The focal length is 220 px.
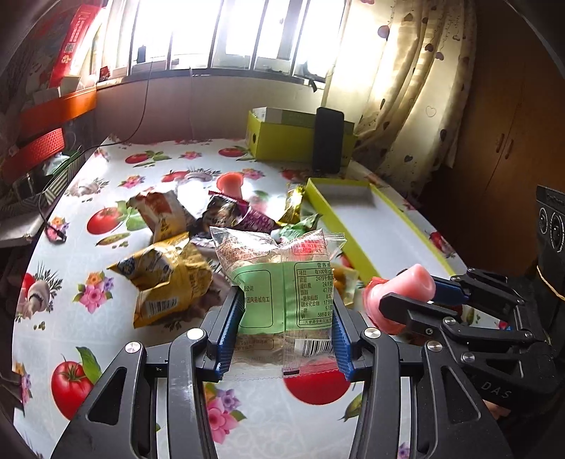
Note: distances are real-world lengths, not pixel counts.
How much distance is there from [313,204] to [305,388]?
0.284 m

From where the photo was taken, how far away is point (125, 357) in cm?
5.5

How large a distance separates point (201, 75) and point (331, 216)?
61.5 centimetres

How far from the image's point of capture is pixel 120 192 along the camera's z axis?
31.0 centimetres

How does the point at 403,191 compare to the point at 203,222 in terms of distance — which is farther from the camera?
the point at 403,191

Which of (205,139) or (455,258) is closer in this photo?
(455,258)

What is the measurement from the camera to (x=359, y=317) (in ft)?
0.288

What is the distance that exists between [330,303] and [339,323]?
1.3 cm

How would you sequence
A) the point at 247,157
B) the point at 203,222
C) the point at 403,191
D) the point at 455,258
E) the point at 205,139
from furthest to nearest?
the point at 403,191 → the point at 205,139 → the point at 247,157 → the point at 455,258 → the point at 203,222

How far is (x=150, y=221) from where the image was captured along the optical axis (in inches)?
9.28

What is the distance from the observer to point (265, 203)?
0.354 metres

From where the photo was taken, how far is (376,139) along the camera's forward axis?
0.736 m

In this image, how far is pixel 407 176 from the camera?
2.921 feet

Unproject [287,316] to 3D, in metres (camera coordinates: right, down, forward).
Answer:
(0.003, 0.034, 0.089)

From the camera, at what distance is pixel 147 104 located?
503mm

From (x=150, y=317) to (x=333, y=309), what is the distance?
0.149 meters

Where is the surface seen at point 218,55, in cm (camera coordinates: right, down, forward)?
(-20.5, -60.1, 50.6)

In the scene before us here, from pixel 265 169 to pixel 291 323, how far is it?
41.6 centimetres

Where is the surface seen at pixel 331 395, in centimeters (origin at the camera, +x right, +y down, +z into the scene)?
(4.5, 14.1, 15.2)

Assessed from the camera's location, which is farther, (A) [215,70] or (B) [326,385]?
(A) [215,70]

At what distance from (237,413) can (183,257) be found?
0.142 metres

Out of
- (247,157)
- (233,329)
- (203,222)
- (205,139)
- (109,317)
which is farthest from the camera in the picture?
(205,139)

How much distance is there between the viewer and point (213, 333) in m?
0.078
